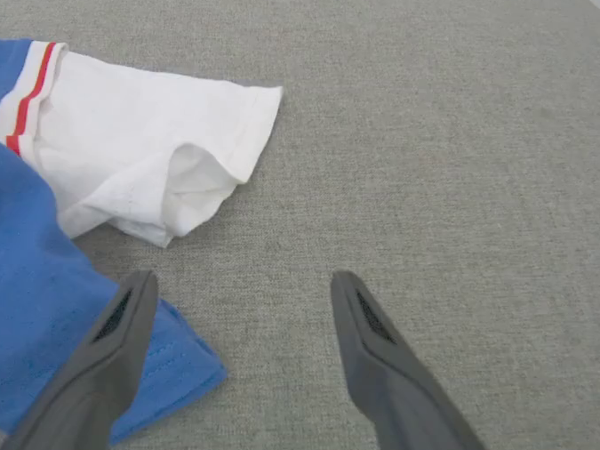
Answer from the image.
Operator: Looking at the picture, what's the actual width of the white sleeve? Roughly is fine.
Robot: approx. 10 cm
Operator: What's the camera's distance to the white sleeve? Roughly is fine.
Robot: approx. 16 cm
